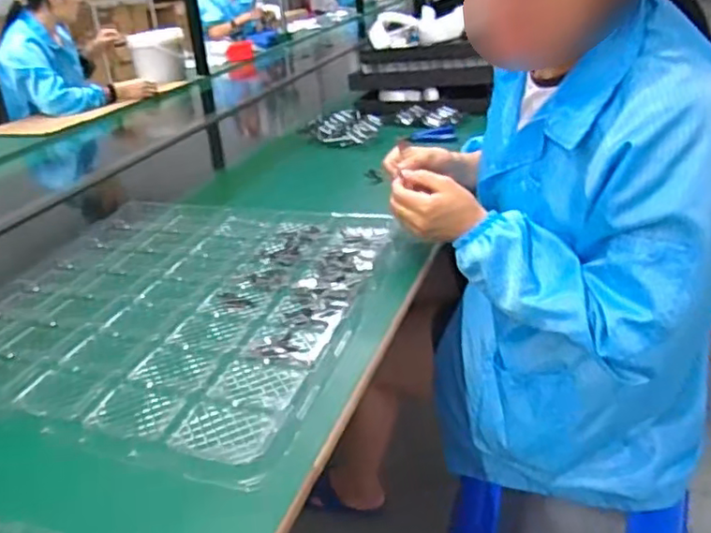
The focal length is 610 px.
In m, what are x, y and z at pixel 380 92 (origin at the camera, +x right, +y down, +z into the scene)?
(0.054, -0.419, 1.495)

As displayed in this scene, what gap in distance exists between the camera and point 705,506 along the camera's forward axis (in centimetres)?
139.8

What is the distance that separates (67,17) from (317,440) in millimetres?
1987

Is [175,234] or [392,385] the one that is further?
[392,385]

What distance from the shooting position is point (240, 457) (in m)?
0.50

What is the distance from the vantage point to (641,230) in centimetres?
65.6

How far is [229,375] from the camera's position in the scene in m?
0.59

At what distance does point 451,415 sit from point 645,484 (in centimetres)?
28.0

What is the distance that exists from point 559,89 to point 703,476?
1.08m

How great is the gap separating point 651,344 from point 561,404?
22.3 centimetres

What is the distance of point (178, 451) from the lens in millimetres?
506

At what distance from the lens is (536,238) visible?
2.478ft

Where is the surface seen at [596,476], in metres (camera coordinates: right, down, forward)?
(0.340, 0.304, 0.949)

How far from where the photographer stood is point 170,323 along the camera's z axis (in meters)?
0.68

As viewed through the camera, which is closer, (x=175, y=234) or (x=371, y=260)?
(x=371, y=260)

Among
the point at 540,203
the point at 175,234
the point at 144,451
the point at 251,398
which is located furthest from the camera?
the point at 175,234

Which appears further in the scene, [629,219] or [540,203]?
[540,203]

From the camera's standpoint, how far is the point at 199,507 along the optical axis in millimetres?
476

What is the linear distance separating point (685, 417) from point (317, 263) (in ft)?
1.81

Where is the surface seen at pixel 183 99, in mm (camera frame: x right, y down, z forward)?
(-657, -633, 2243)

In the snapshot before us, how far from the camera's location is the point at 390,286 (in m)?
0.74

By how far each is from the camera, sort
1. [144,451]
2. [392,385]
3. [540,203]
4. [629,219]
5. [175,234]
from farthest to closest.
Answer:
[392,385] → [175,234] → [540,203] → [629,219] → [144,451]

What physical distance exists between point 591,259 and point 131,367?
519 mm
